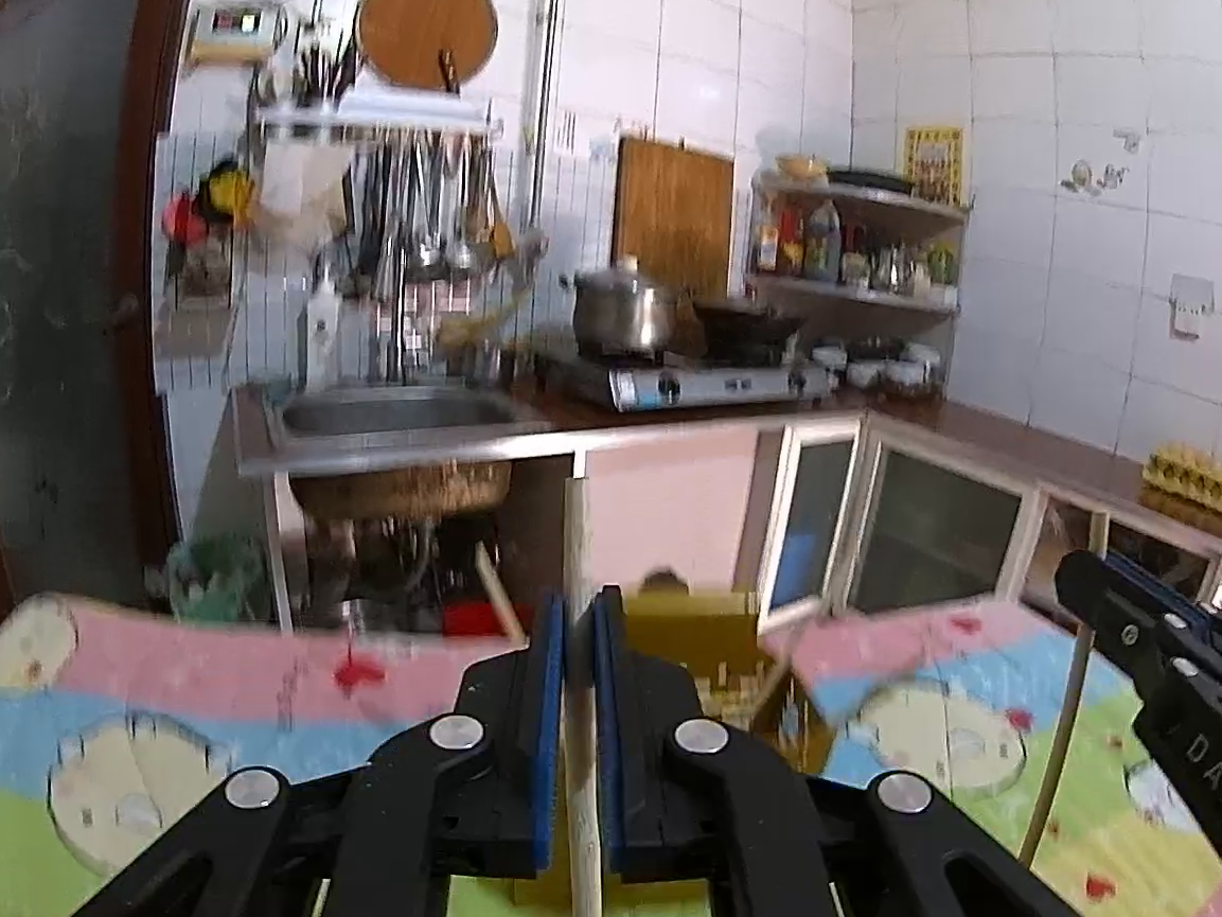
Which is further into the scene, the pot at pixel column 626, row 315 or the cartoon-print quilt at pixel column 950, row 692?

the pot

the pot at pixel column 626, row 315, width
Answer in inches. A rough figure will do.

9 in

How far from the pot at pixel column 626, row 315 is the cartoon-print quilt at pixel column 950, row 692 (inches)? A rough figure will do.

43 in

